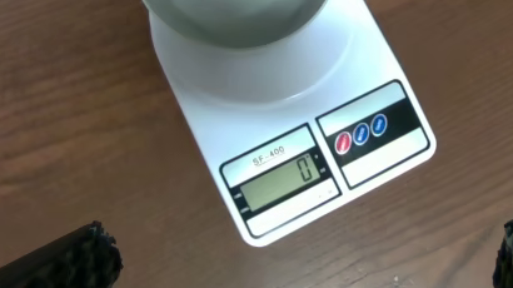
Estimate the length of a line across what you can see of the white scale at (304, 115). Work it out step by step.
Actual size ≈ 15.0 cm
Opposite edges: (194, 136), (385, 41)
Size in pixels = √((385 − 194)² + (136 − 41)²) = 213 px
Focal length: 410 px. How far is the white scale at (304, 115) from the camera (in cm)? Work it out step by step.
Distance from the camera = focal length × actual size / size in pixels = 410 × 15.0 / 213 = 28.9 cm
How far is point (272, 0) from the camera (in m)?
0.277
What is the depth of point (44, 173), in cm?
28.4
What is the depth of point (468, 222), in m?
0.299
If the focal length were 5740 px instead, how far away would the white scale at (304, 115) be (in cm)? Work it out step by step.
Distance from the camera = focal length × actual size / size in pixels = 5740 × 15.0 / 213 = 404.2 cm
